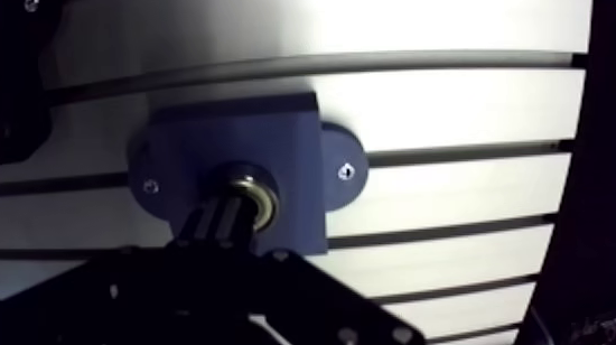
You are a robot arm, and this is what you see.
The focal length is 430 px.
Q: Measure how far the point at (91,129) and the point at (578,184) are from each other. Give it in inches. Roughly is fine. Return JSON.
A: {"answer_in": 64}
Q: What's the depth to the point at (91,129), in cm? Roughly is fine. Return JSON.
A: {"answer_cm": 20}
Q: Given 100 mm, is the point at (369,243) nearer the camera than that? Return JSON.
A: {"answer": false}
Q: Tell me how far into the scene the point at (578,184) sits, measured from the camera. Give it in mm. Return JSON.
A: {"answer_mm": 1378}
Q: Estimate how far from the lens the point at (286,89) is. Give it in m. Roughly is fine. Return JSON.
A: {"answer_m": 0.19}
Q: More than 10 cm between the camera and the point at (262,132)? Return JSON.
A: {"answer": true}
